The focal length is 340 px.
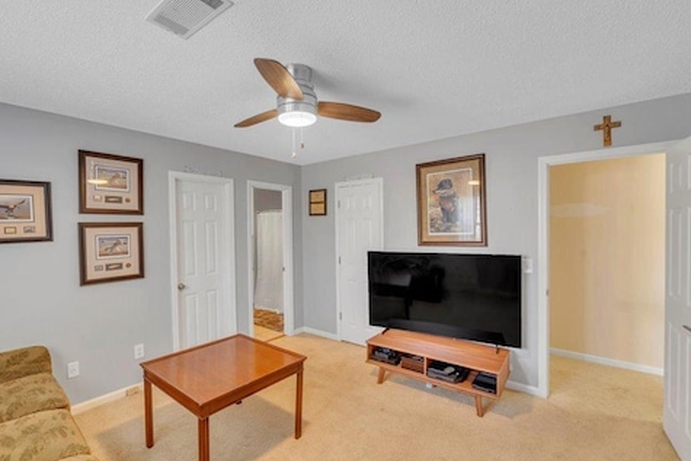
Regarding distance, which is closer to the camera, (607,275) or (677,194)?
(677,194)

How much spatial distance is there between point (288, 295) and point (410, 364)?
2065 mm

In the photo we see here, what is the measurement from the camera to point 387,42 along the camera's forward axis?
62.7 inches

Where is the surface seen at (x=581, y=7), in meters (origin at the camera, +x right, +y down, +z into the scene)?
(0.94, -0.90, 1.38)

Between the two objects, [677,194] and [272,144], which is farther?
[272,144]

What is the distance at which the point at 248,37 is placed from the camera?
1.50m

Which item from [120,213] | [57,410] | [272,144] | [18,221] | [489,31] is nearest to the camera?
[489,31]

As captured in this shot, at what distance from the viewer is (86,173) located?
2.60 metres

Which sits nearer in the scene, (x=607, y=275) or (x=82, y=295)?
(x=82, y=295)

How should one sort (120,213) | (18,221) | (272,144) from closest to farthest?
(18,221), (120,213), (272,144)

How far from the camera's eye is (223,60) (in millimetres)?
1702

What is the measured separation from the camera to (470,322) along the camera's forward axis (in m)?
3.05

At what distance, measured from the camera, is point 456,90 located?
2.21m

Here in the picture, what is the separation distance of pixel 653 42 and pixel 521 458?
239 centimetres

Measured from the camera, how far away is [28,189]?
2332mm

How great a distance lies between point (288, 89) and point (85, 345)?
2629 mm

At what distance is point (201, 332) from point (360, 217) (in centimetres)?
217

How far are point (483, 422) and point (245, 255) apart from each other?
283 cm

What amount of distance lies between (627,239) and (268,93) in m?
3.62

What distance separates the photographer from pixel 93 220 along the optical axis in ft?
8.75

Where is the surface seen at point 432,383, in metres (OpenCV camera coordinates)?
(0.71, 1.26, 2.81)

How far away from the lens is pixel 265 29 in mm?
1445

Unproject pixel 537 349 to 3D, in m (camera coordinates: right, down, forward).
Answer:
(1.61, 1.00, 2.91)
